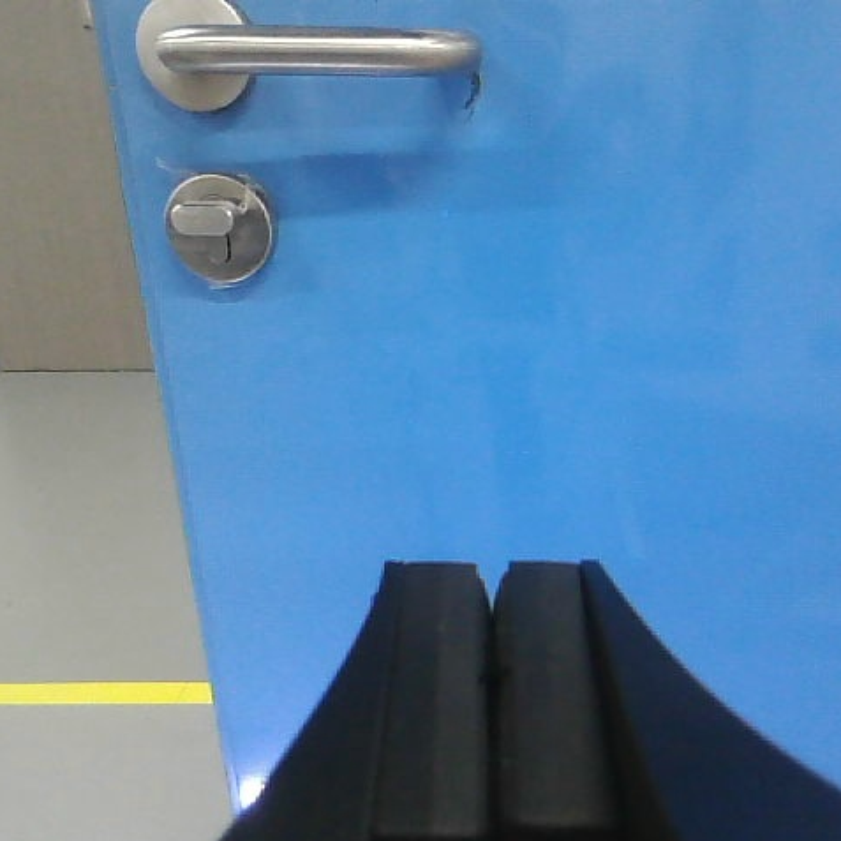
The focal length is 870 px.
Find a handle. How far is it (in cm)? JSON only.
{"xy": [311, 52], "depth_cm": 33.9}
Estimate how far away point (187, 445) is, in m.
0.472
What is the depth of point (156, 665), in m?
1.650
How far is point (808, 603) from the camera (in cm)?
49.7
